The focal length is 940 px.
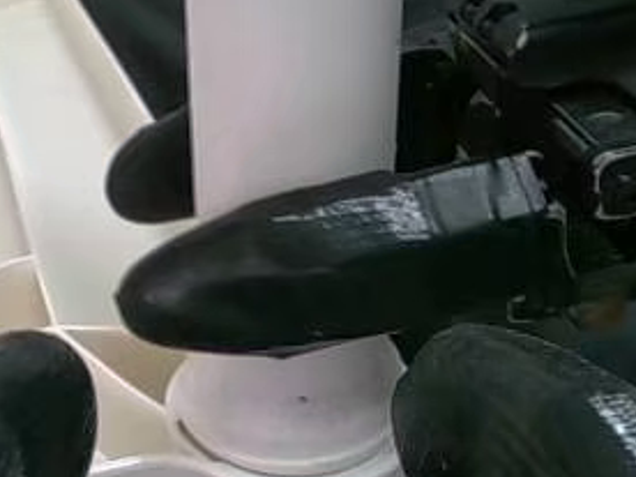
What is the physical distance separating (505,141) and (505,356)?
0.092 meters

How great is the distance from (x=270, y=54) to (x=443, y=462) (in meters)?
0.067

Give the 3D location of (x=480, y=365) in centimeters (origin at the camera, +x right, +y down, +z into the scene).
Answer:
(1.4, 1.2, 8.8)

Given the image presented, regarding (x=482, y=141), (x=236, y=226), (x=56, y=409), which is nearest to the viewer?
(x=56, y=409)

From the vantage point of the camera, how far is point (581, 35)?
0.162 metres

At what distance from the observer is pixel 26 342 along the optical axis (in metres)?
0.098

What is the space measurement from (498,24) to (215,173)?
5.9 cm

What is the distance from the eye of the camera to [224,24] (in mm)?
135

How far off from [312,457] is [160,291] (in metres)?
0.051

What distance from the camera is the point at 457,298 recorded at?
0.471ft

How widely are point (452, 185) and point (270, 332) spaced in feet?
0.111

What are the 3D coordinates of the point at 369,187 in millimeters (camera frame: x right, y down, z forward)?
(7, -7, 137)

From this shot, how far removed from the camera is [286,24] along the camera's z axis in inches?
5.23

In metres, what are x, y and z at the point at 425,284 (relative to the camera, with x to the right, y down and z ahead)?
(0.015, 0.007, 0.139)

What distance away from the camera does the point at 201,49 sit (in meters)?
0.140

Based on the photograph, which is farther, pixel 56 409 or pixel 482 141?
pixel 482 141

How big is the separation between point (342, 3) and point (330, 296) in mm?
40

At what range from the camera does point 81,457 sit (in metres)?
0.101

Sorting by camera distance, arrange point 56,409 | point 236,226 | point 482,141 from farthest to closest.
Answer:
point 482,141
point 236,226
point 56,409

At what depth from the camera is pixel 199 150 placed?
0.484 feet

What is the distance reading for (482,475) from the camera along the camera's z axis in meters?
0.082

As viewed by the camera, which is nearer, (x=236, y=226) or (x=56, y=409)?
(x=56, y=409)
